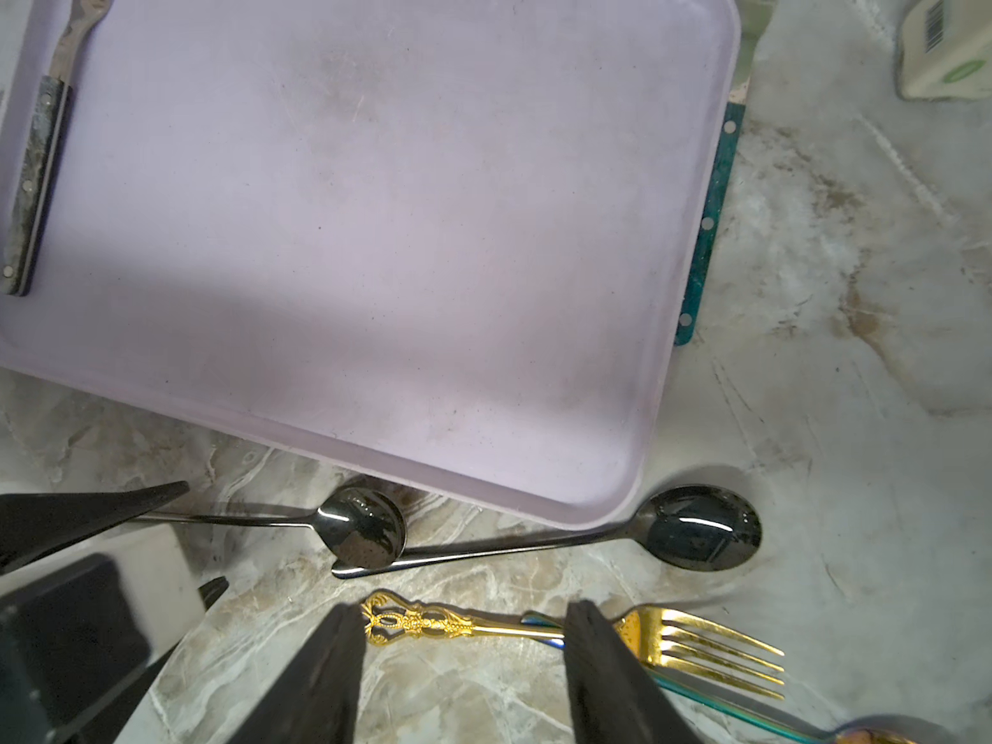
Q: please estimate depth for the gold fork
A: 21.6 cm
Q: In this image, is the black spoon @ (697, 524) less than 10 cm from the tips of the fingers?
A: Nope
Q: With depth held fixed, what translation aligns the gripper with the lilac tray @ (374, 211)?
A: 5.2 cm left / 6.1 cm up
Q: What side-to-side motion aligns the claw with the gold fork?
A: 9.8 cm right
Q: What's the depth to the lilac tray?
A: 23.3 cm
